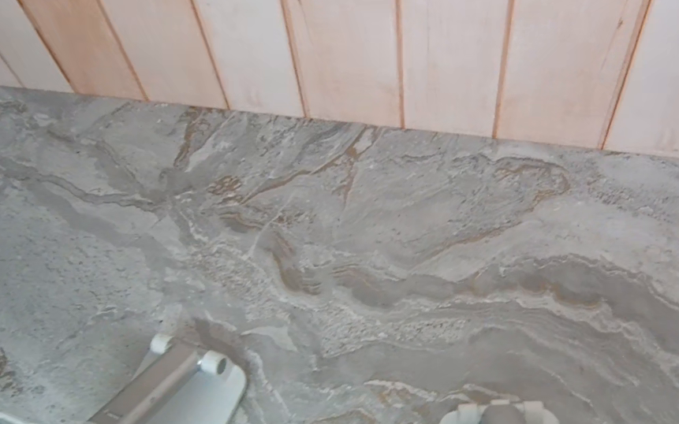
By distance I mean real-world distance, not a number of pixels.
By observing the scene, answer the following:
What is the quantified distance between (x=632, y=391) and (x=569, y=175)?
0.152 m

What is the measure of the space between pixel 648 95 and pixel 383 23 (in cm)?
17.8

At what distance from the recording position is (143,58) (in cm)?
44.8

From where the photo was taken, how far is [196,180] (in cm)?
41.6

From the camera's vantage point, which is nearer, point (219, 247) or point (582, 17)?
point (582, 17)

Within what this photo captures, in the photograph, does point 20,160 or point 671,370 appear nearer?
point 671,370

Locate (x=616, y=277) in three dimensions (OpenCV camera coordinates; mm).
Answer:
(175, 38, 314)

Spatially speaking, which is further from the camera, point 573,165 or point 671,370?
point 573,165

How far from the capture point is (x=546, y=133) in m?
0.382

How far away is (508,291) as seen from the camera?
1.054 feet

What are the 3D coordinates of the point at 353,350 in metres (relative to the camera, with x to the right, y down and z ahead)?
(0.009, 0.080, 0.315)

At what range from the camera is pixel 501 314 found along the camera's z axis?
312 mm

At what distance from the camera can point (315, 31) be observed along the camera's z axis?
1.264 ft

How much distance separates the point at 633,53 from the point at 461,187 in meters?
0.131

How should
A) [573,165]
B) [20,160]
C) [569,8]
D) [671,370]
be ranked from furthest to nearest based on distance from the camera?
1. [20,160]
2. [573,165]
3. [569,8]
4. [671,370]

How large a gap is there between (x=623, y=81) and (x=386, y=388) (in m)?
0.238

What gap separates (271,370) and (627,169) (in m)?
0.275

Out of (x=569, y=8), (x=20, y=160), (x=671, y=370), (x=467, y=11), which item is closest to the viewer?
(x=671, y=370)

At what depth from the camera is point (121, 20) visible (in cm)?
42.8

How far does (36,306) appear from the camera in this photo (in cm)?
37.1

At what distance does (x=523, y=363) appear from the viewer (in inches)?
11.46

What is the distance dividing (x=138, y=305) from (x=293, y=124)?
6.76 inches

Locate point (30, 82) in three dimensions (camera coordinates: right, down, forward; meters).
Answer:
(-0.254, -0.096, 0.502)
